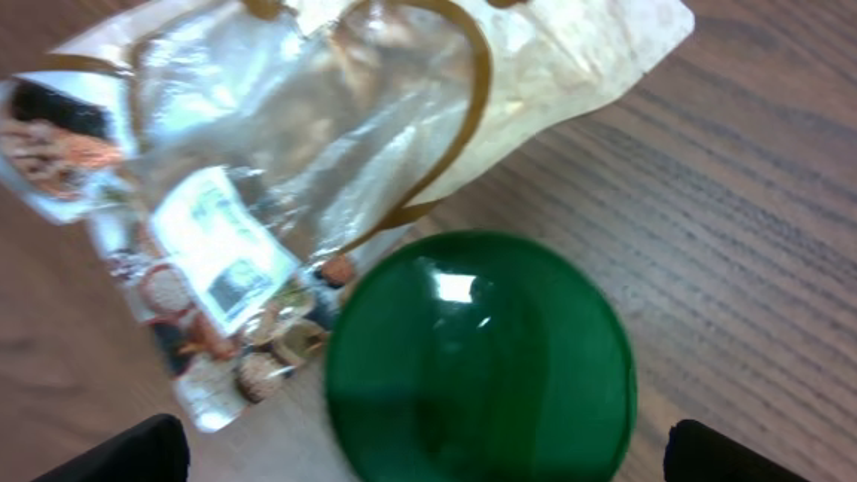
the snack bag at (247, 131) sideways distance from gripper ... left by 6.9 centimetres
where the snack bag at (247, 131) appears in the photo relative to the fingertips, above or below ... above
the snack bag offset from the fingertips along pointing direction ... 10.6 centimetres
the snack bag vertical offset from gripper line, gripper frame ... up by 4.3 centimetres
